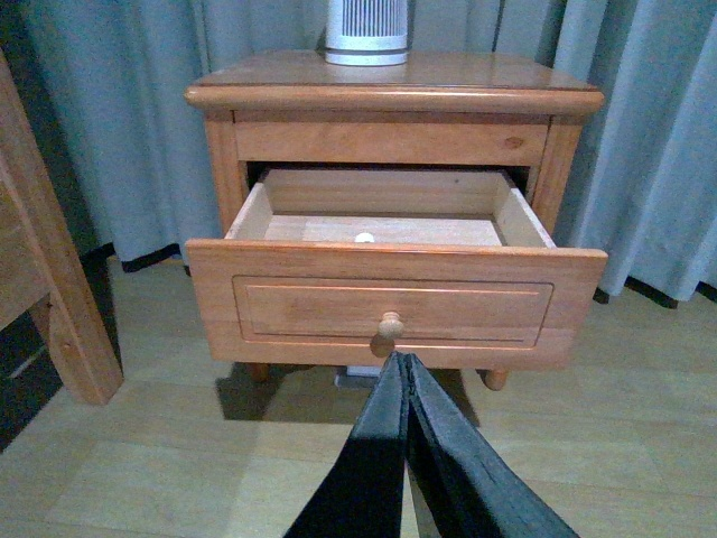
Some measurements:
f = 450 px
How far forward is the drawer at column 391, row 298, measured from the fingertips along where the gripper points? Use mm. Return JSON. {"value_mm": 279}
